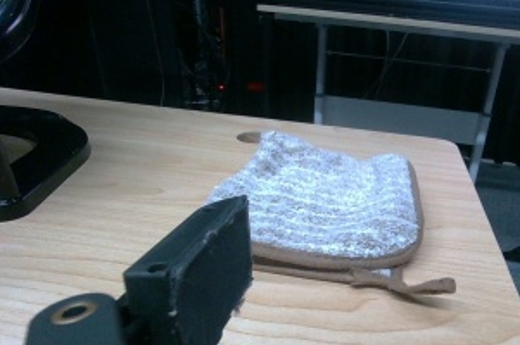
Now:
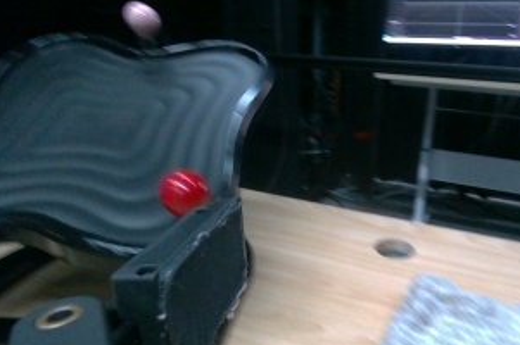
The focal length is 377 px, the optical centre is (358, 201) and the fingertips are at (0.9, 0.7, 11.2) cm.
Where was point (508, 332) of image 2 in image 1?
[353, 175]
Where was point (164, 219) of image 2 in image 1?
out of view
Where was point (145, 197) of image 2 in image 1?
out of view
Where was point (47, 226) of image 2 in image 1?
out of view
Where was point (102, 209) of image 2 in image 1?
out of view
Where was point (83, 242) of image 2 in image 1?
out of view
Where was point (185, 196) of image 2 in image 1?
out of view
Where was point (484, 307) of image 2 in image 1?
[331, 157]
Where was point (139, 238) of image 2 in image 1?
out of view
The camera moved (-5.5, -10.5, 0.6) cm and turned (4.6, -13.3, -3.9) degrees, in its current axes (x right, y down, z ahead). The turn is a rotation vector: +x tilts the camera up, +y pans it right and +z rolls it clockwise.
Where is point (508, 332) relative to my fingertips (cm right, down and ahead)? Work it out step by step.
Match in image 1: (353, 175)
Lens distortion: small
Corrected for the turn = (353, 175) rotated by (-4.6, 13.3, 3.9) degrees = (443, 208)
Parallax in y = 208 - 332 = -124 px
Pixels from centre = 208 - 201 = 7 px
Depth = (focal length · move down - pixels from centre · move ahead) / parallax = (377 · (-10.5) - 7 · 0.6) / (-124) = (-3958.5 - 4.2) / (-124) = -3962.7 / (-124) = 32.0 cm
Right of the camera ≈ 12.8 cm
Down from the camera ≈ 11.2 cm
Offset = (right, down, depth) - fingertips = (12.8, 11.2, 32.0) - (0.9, 0.7, 11.2) = (11.9, 10.5, 20.8) cm
Between the fingers? no
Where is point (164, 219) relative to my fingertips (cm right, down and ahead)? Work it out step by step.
Match in image 1: out of view, so can't triangulate
Estimated depth ≈ 27.7 cm
Right of the camera = (x - centre x) · depth / focal length = (164 - 358) · 27.7 / 377 = -14.3 cm
Down from the camera = (y - centre y) · depth / focal length = (219 - 201) · 27.7 / 377 = 1.3 cm
Offset = (right, down, depth) - fingertips = (-14.3, 1.3, 27.7) - (0.9, 0.7, 11.2) = (-15.2, 0.6, 16.5) cm
Between the fingers? no
